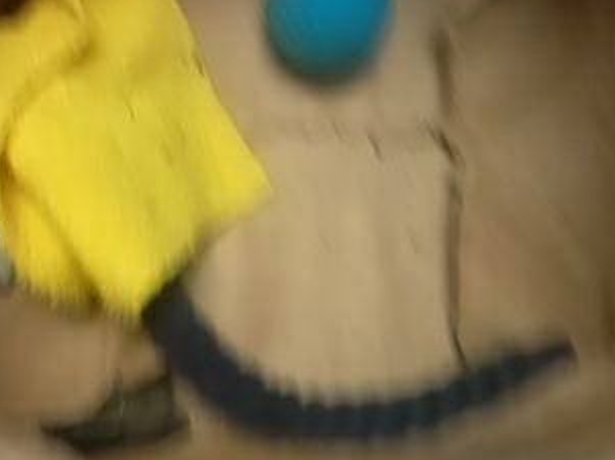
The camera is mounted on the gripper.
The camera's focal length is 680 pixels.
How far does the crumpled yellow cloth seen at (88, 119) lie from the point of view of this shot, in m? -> Measured from the camera, the crumpled yellow cloth seen at (88, 119) is 0.210m away.
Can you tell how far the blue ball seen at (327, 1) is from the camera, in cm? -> From where the picture was taken, the blue ball seen at (327, 1) is about 23.6cm away.
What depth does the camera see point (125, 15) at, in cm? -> Measured from the camera, point (125, 15) is 22.3cm away.
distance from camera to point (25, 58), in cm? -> From the viewpoint of this photo, point (25, 58) is 20.3cm away.
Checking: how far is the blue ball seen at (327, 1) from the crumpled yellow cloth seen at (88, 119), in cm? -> The distance separating the blue ball seen at (327, 1) and the crumpled yellow cloth seen at (88, 119) is roughly 8.9cm.
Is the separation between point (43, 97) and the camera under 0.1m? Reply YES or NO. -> NO
